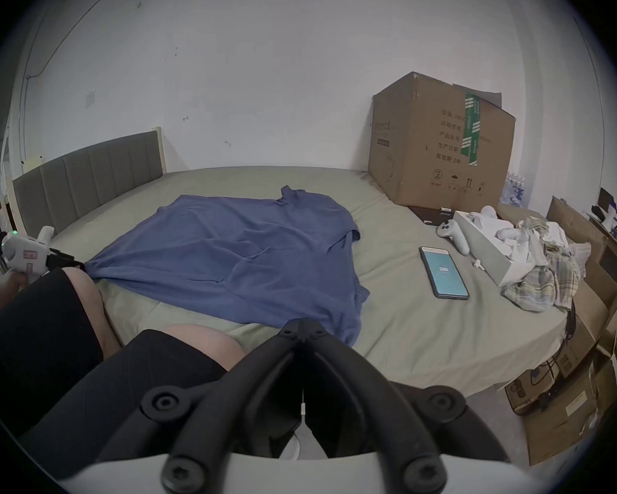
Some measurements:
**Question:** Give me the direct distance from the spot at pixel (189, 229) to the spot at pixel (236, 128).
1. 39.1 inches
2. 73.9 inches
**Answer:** 1. 39.1 inches

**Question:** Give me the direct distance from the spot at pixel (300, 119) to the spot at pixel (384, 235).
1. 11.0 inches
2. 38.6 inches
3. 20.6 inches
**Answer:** 2. 38.6 inches

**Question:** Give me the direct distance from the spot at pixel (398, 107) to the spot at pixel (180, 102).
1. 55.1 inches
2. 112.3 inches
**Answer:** 1. 55.1 inches

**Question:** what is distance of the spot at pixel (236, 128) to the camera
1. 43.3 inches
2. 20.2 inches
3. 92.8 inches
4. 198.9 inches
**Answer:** 1. 43.3 inches

